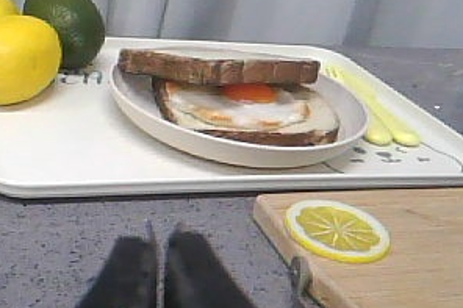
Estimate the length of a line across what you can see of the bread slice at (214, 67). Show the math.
Physical size ≈ 15.5 cm
Endpoints: (118, 63), (318, 72)
Apparent size = sqrt((318 - 118)^2 + (72 - 63)^2) = 200 px
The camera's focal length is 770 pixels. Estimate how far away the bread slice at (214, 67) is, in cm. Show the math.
Depth = focal length * physical size / apparent size = 770 * 15.5 / 200 = 59.7 cm
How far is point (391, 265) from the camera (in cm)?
41.4
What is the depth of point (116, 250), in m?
0.116
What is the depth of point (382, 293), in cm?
38.8
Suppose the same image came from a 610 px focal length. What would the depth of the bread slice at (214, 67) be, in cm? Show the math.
Depth = focal length * physical size / apparent size = 610 * 15.5 / 200 = 47.3 cm
